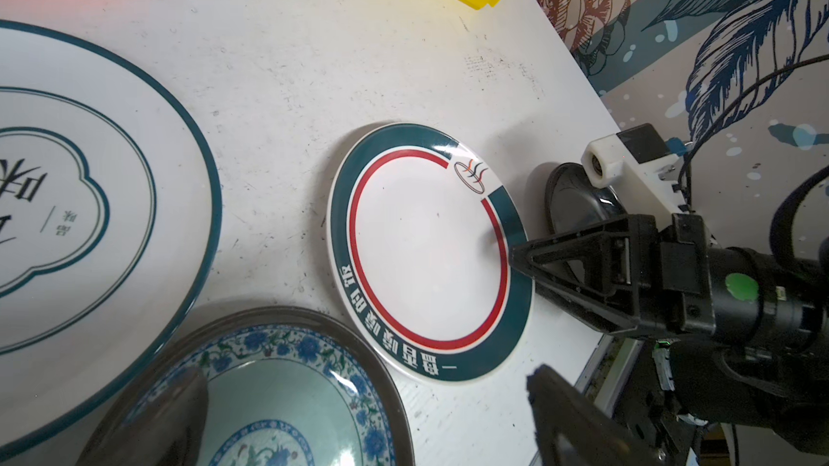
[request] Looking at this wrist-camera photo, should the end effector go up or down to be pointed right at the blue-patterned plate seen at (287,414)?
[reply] Down.
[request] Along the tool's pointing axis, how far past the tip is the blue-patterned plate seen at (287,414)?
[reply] 4.0 centimeters.
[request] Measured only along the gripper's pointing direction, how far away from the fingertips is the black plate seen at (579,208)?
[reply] 24.5 centimeters.
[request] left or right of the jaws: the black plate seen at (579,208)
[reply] Right.
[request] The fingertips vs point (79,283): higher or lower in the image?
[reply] Lower.
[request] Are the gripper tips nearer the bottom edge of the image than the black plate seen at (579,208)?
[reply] Yes.
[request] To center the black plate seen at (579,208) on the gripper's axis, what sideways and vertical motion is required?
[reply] Right 22.9 centimeters; down 8.2 centimeters.
